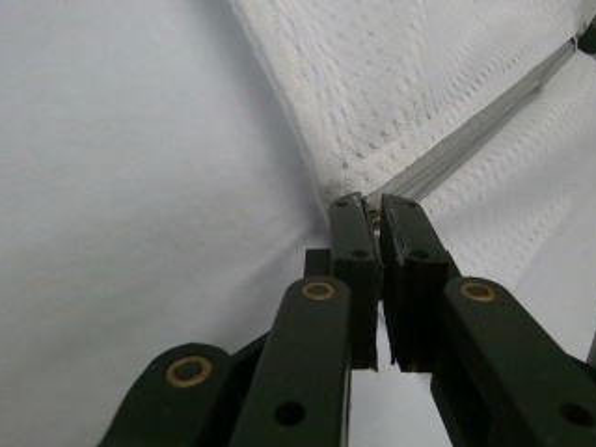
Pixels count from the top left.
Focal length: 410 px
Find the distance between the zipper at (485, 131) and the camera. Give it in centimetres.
It's roughly 19.0 centimeters from the lens.
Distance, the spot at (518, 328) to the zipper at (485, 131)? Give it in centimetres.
Straight line: 15.5 centimeters.
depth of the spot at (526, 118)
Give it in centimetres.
I'd say 20.5 centimeters.
